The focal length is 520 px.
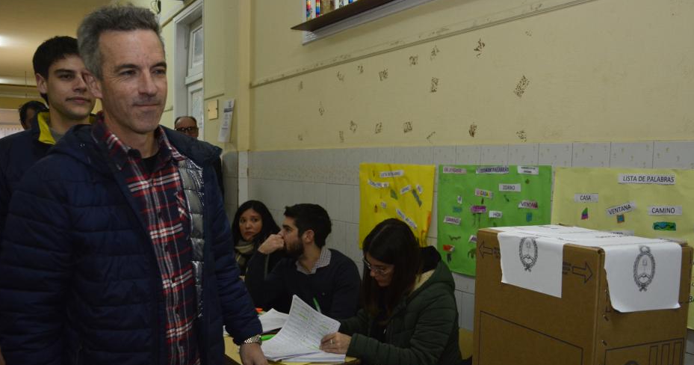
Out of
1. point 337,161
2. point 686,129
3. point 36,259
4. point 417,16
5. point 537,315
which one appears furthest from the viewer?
point 337,161

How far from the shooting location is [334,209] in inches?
130

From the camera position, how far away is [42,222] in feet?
3.55

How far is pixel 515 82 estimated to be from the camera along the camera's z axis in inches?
84.6

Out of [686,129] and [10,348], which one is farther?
[686,129]

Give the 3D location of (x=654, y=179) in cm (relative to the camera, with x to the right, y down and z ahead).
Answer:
(100, -1, 168)

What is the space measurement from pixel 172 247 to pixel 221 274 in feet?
0.72

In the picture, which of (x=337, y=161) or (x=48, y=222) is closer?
(x=48, y=222)

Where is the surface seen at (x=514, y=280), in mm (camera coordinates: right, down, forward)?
(442, 258, 1374)

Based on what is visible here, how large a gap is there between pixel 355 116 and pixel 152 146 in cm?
191

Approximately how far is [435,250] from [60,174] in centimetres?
150

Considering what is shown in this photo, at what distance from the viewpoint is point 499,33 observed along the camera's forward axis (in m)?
2.20

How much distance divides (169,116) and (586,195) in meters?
5.05

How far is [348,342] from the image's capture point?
2.01 meters

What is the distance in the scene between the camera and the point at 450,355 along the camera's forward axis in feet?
6.73

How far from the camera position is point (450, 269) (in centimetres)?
244

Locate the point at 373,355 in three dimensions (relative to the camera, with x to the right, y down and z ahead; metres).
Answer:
(0.10, 0.65, 1.96)

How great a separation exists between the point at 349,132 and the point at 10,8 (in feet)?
22.3

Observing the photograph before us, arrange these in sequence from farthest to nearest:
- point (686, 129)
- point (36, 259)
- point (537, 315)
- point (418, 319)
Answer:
point (418, 319), point (686, 129), point (537, 315), point (36, 259)

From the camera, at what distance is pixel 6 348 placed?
1.09 m

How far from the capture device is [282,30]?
379 centimetres

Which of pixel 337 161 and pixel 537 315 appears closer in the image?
pixel 537 315

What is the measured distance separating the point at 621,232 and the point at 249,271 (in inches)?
79.2
